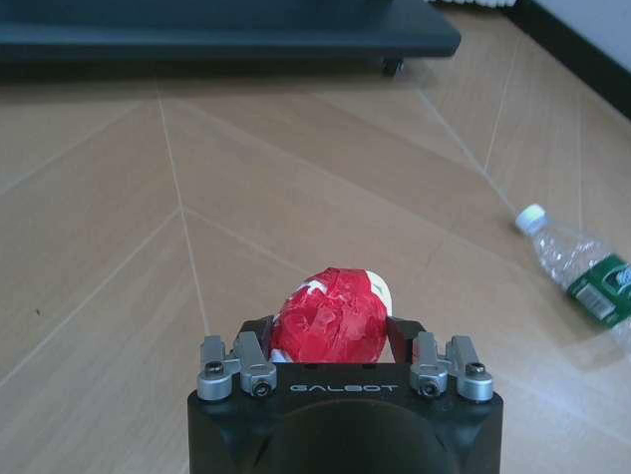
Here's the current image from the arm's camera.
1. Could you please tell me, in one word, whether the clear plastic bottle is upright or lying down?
Lying
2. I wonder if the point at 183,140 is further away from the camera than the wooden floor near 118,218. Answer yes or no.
yes
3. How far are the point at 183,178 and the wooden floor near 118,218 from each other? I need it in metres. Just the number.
0.082
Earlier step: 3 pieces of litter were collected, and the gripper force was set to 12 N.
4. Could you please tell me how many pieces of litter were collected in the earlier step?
In the earlier step, 3 pieces of litter were collected.
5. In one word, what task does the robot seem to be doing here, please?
Cleaning
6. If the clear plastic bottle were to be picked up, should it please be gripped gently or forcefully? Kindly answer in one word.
Gently
